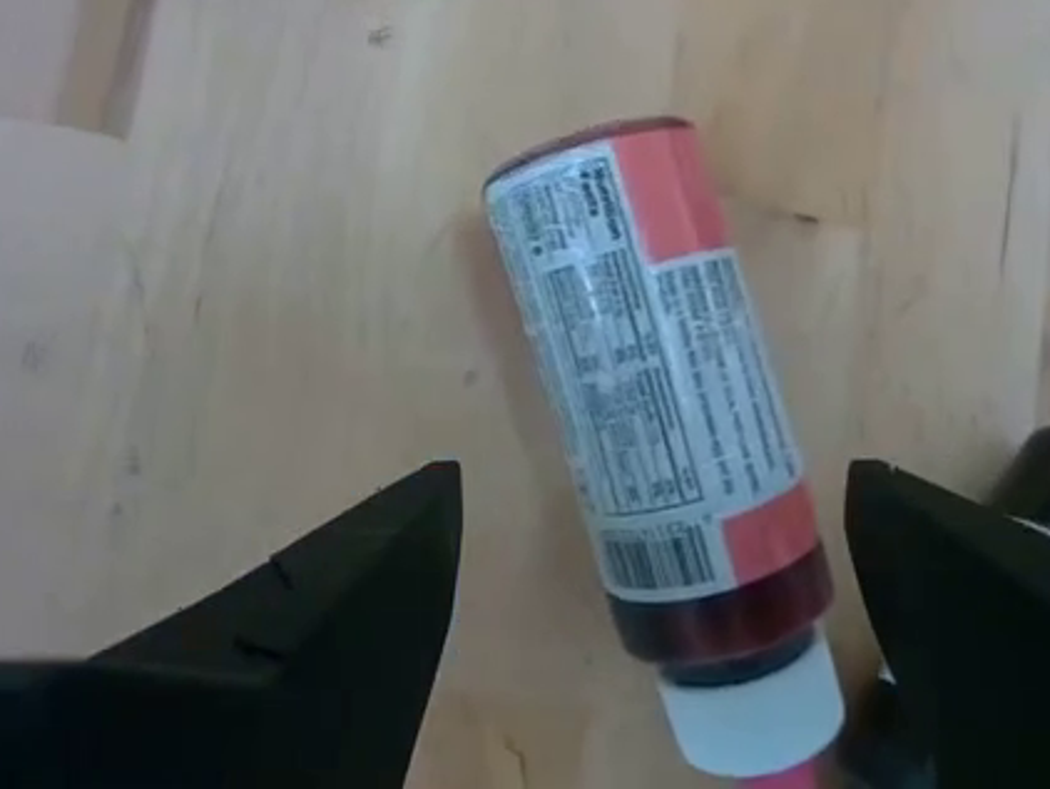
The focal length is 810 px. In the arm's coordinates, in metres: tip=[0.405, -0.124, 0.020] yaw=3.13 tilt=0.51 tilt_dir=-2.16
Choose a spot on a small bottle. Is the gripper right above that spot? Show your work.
Small bottle: pixel (653, 431)
Where the gripper would land: (655, 488)
Error right in the picture ~ 0.000 m
Error up in the picture ~ 0.008 m
Picture right, in the arm's axes = (cos(yaw), sin(yaw)) = (cos(3.13), sin(3.13)) = (-1.000, 0.012)
Picture up, in the arm's axes = (-sin(yaw), cos(yaw)) = (-0.012, -1.000)
Move = error right * picture right + error up * picture up = 0.000 * (-1.000, 0.012) + 0.008 * (-0.012, -1.000) = (0.000, -0.008) m
Goal = tip + move = (0.405, -0.124) + (0.000, -0.008) = (0.405, -0.132) m
Distance to move = sqrt(0.000**2 + (-0.008)**2) = 0.008 m
Lined up (within 0.02 m)? 0.008 < 0.02, so yes
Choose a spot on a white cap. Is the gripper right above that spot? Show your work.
White cap: pixel (752, 718)
Where the gripper would land: (655, 488)
Error right in the picture ~ 0.016 m
Error up in the picture ~ -0.034 m
Picture right, in the arm's axes = (cos(yaw), sin(yaw)) = (cos(3.13), sin(3.13)) = (-1.000, 0.012)
Picture up, in the arm's axes = (-sin(yaw), cos(yaw)) = (-0.012, -1.000)
Move = error right * picture right + error up * picture up = 0.016 * (-1.000, 0.012) + (-0.034) * (-0.012, -1.000) = (-0.016, 0.034) m
Goal = tip + move = (0.405, -0.124) + (-0.016, 0.034) = (0.389, -0.090) m
Distance to move = sqrt((-0.016)**2 + 0.034**2) = 0.038 m
Lined up (within 0.02 m)? 0.038 >= 0.02, so no
